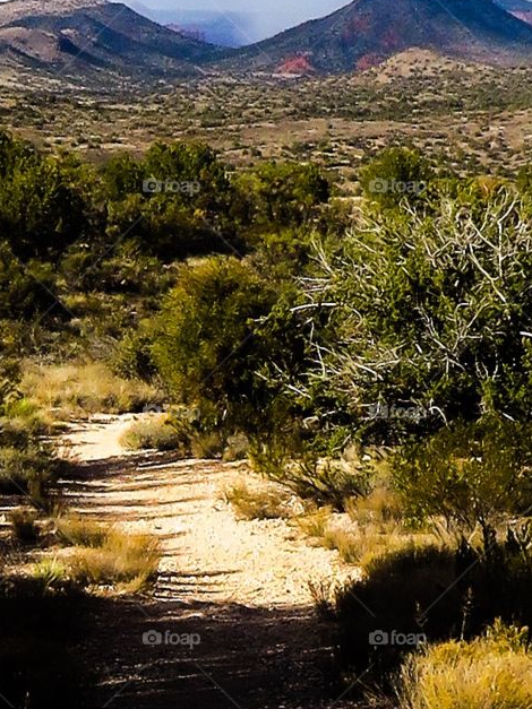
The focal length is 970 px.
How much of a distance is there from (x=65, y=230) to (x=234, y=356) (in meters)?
19.8

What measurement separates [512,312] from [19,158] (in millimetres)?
32322

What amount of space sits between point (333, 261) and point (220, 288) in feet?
23.3

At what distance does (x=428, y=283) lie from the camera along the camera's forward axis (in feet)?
34.0

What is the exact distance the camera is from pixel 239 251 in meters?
40.0

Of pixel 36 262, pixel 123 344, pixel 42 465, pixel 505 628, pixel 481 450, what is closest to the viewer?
pixel 505 628

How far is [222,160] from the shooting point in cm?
6194

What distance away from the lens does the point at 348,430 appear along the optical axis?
10.7m

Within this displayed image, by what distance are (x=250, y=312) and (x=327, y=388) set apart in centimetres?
857

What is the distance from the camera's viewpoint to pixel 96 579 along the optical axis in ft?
35.8

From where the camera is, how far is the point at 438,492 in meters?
9.47

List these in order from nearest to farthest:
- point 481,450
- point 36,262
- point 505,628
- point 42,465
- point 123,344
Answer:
1. point 505,628
2. point 481,450
3. point 42,465
4. point 123,344
5. point 36,262

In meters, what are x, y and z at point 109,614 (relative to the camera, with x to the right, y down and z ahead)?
(-1.54, 2.59, 9.87)

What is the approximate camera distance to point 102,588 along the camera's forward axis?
1071cm

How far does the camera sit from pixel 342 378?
423 inches

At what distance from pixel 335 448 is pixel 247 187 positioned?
34.0 metres

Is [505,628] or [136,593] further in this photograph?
[136,593]

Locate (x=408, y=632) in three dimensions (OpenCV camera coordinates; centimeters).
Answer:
(118, 231, 798)

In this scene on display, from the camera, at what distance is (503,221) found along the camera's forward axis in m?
11.2

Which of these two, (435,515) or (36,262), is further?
(36,262)

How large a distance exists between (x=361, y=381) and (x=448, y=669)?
4.36m

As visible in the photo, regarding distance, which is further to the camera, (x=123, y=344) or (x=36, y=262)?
(x=36, y=262)

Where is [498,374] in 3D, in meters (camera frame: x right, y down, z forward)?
(2.42, 0.21, 9.88)
